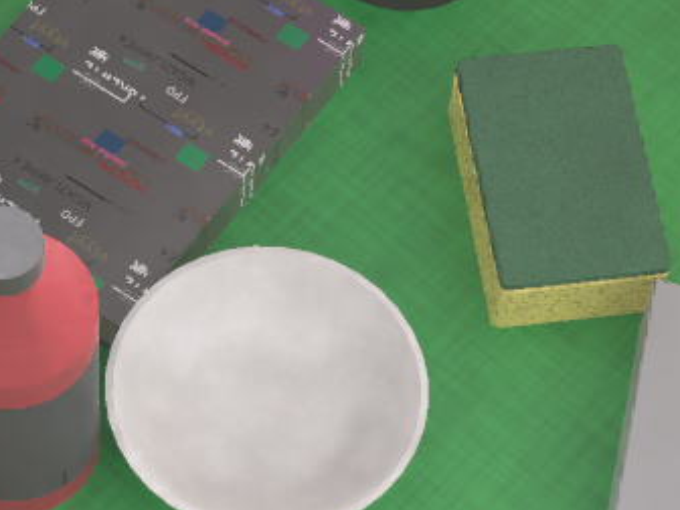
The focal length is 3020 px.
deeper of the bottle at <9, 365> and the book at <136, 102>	book
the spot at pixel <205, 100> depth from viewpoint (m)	1.3
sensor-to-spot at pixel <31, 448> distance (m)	1.1
